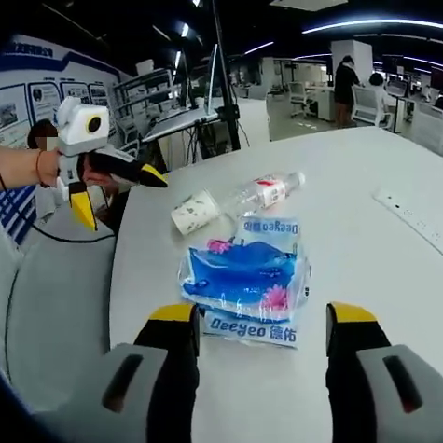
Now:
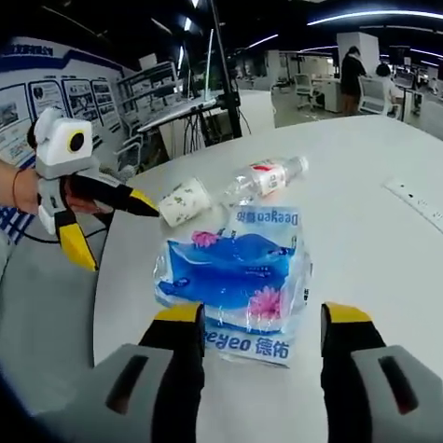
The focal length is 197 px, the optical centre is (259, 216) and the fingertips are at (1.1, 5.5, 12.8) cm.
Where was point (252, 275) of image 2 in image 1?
[264, 275]
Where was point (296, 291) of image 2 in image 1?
[300, 288]
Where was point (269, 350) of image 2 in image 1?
[281, 335]
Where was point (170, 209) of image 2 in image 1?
[182, 218]
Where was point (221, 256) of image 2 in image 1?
[235, 260]
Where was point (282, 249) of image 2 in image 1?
[286, 254]
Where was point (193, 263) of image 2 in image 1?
[214, 267]
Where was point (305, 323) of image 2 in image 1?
[307, 314]
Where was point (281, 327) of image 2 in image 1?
[289, 317]
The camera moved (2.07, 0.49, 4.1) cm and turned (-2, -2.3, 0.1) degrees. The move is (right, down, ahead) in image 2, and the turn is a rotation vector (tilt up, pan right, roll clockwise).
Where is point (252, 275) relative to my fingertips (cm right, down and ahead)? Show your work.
Same point in image 1: (264, 275)
Lens distortion: small
Corrected for the turn = (264, 275) rotated by (2, 2.3, -0.1) degrees = (272, 268)
Parallax in x = 272 − 252 = 20 px
Pixels from centre = 272 − 259 = 13 px
Depth = (focal length × move right − pixels from centre × move ahead) / parallax = (197 × 2.07 − 13 × 4.1) / 20 = (407.79 − 53.3) / 20 = 354.49 / 20 = 17.7 cm
Right of the camera ≈ -0.6 cm
Down from the camera ≈ 5.5 cm
Offset = (right, down, depth) − fingertips = (-0.6, 5.5, 17.7) − (1.1, 5.5, 12.8) = (-1.7, 0.0, 4.9) cm
Between the fingers? no
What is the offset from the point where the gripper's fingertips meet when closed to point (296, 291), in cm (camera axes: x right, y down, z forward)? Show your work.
Same point in image 1: (300, 288)
Lens distortion: small
Corrected for the turn = (300, 288) rotated by (2, 2.3, -0.1) degrees = (308, 281)
Parallax in x = 308 − 296 = 12 px
Pixels from centre = 308 − 259 = 49 px
Depth = (focal length × move right − pixels from centre × move ahead) / parallax = (197 × 2.07 − 49 × 4.1) / 12 = (407.79 − 200.9) / 12 = 206.89 / 12 = 17.2 cm
Right of the camera ≈ 3.5 cm
Down from the camera ≈ 7.0 cm
Offset = (right, down, depth) − fingertips = (3.5, 7.0, 17.2) − (1.1, 5.5, 12.8) = (2.4, 1.5, 4.4) cm
Between the fingers? no
